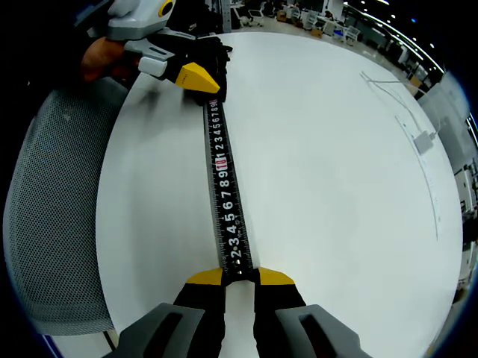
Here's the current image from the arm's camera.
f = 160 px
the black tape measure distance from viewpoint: 11.4 centimetres.
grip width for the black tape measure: 2.2 centimetres.
